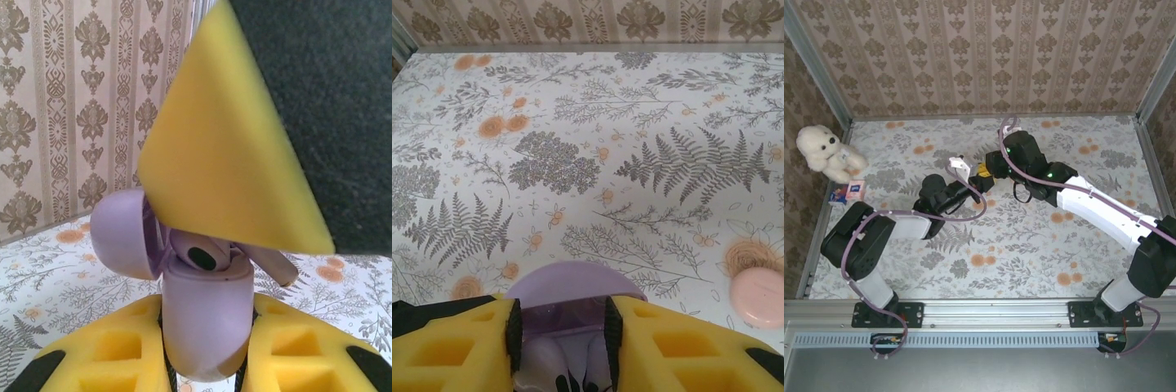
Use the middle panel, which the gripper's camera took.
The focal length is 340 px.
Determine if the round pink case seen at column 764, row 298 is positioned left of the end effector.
no

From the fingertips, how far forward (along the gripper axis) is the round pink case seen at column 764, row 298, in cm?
13.5 cm

